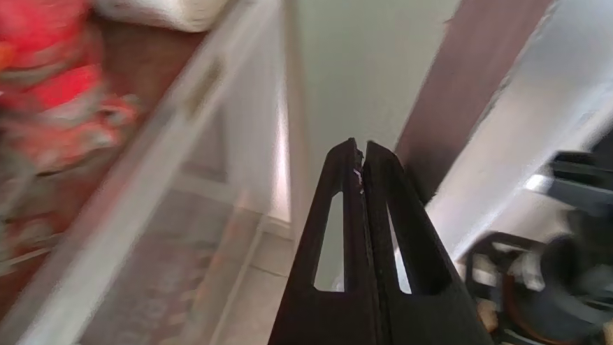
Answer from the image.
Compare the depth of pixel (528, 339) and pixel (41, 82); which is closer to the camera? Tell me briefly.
Should be pixel (41, 82).
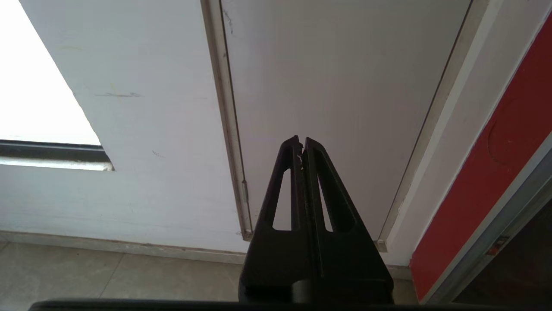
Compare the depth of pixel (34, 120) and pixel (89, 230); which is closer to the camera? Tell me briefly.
Should be pixel (34, 120).
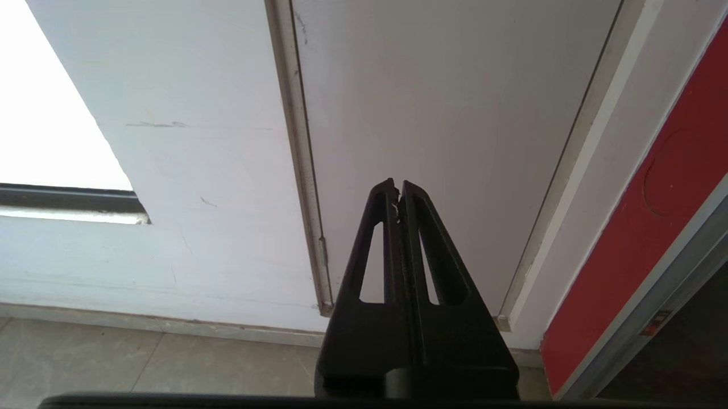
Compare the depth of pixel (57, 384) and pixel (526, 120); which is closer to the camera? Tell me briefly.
Should be pixel (526, 120).
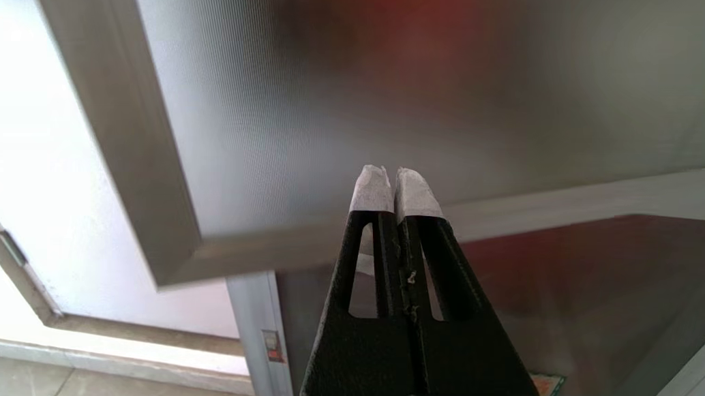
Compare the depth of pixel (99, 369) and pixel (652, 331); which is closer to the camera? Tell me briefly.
Should be pixel (652, 331).
